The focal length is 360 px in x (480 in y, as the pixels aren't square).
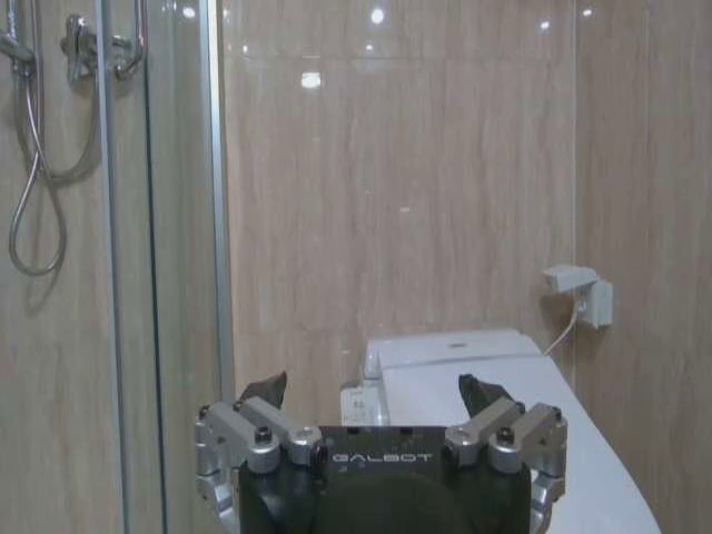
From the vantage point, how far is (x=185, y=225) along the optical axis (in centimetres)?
94.0

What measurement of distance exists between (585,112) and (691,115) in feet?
1.08

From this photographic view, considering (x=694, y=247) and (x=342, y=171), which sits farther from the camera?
(x=342, y=171)

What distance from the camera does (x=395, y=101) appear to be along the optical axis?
3.600ft

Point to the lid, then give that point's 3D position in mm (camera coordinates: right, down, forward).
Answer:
[579, 446], at (379, 224, 620)

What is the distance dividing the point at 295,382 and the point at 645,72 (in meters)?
1.10

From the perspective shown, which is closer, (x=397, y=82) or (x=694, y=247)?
(x=694, y=247)

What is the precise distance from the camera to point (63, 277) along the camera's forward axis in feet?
3.30

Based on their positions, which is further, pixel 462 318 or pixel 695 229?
pixel 462 318

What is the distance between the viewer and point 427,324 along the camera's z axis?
43.04 inches

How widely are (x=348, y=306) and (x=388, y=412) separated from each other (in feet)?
1.33

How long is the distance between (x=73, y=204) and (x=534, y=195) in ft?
4.42

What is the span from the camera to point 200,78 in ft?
3.25

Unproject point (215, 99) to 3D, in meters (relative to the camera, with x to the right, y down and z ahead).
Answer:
(-0.397, -0.358, 0.982)

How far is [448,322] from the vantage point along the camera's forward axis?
1.10m

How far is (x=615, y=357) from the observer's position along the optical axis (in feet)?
3.23

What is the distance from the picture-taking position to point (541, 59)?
114.8cm

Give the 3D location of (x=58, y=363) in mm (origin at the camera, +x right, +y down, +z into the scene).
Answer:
(-856, 190, 1015)
